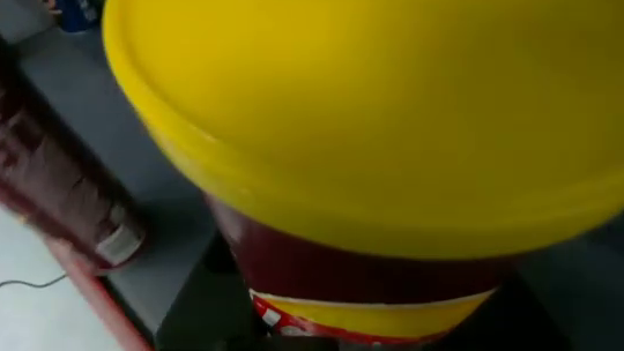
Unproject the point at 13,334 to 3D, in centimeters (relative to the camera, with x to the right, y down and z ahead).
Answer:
(-24.8, 13.2, 31.1)

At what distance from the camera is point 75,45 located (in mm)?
497

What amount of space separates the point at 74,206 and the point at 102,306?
10.1 centimetres

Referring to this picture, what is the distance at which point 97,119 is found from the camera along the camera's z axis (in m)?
0.412

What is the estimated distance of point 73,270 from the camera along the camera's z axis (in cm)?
30.8

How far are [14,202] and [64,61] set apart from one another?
34.7 centimetres

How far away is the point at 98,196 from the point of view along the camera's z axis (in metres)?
0.249

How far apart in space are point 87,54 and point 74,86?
0.061m

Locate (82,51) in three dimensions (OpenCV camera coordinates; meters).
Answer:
(-0.299, -0.162, 0.487)

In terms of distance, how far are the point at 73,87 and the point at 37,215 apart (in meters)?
0.286

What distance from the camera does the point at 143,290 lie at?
0.967ft

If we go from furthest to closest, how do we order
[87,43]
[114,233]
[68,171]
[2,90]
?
1. [87,43]
2. [114,233]
3. [68,171]
4. [2,90]

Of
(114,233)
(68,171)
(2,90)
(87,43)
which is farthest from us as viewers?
(87,43)

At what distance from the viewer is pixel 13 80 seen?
174 mm

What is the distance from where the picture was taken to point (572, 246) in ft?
1.014

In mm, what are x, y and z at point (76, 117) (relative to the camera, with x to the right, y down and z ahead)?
(-262, -65, 416)

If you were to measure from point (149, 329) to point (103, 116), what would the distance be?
0.828ft

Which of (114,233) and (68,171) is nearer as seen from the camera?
(68,171)

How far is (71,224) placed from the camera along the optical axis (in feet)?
0.790

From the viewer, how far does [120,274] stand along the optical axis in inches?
11.93

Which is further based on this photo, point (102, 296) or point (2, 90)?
point (102, 296)

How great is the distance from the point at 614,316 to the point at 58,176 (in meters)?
0.384
